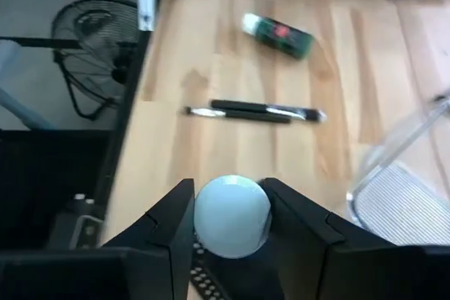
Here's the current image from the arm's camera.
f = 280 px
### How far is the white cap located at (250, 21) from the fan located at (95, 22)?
74.6cm.

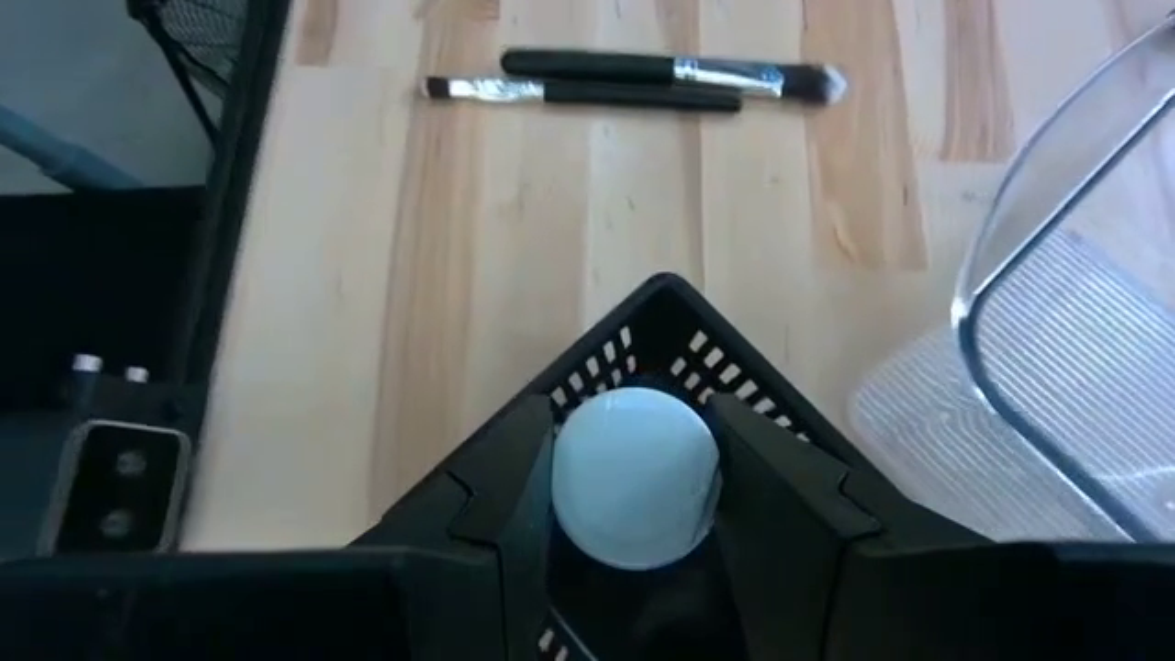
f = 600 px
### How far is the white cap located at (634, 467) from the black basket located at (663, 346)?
11.3cm.

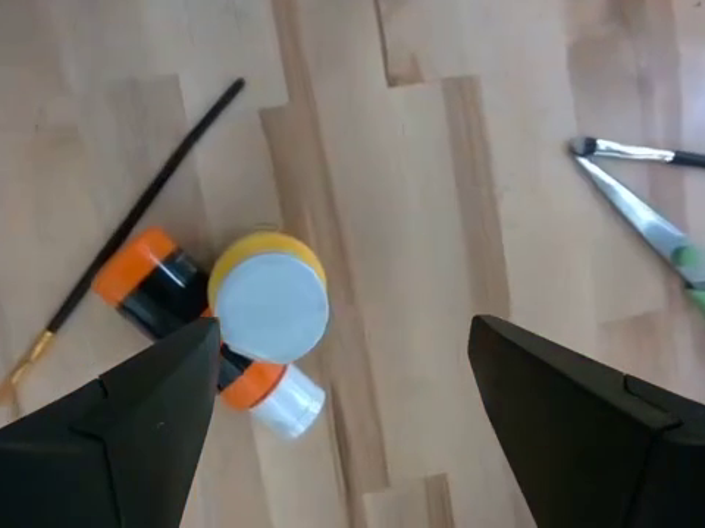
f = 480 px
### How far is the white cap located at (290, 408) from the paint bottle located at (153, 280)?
7.2cm.

